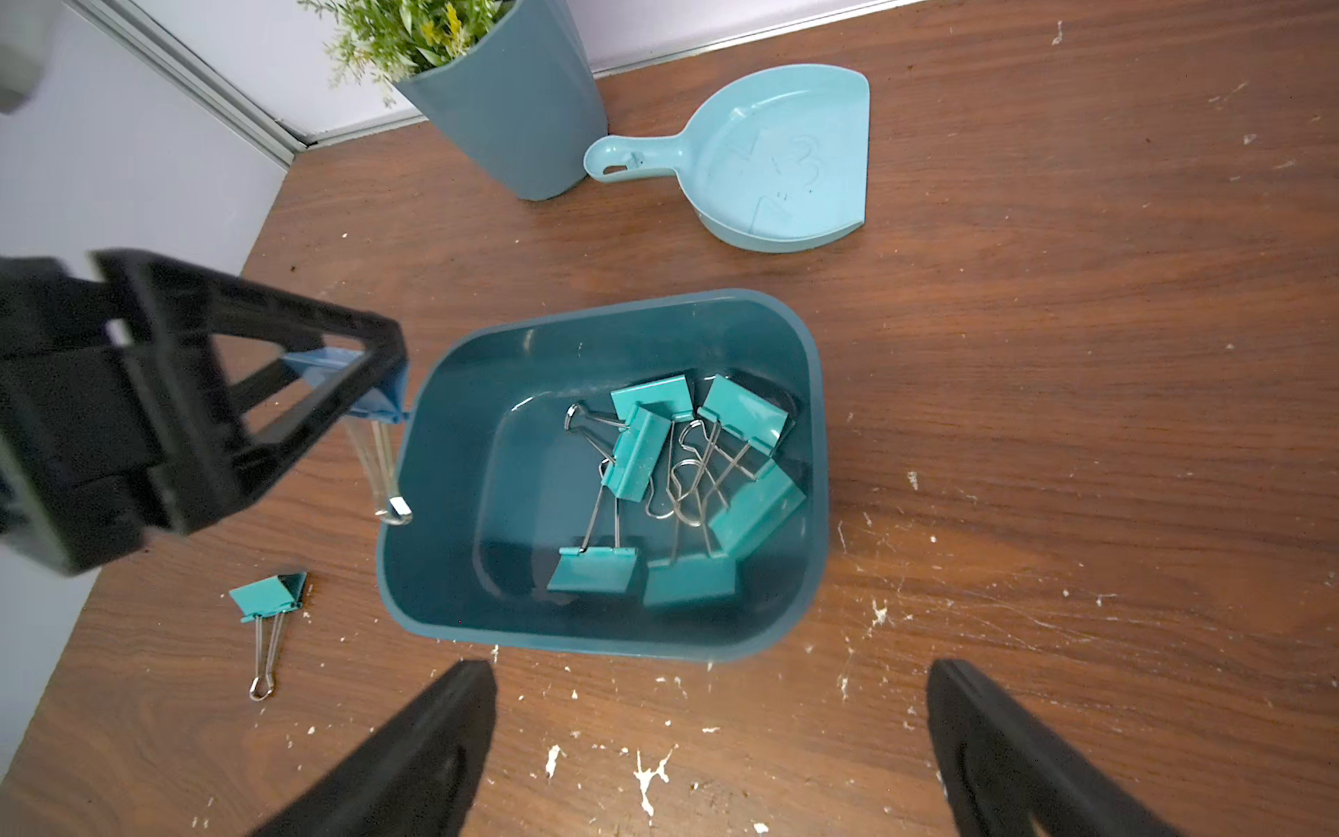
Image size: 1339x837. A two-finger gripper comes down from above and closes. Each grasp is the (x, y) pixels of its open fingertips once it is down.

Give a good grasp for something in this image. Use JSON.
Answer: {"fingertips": [[232, 617], [317, 580]]}

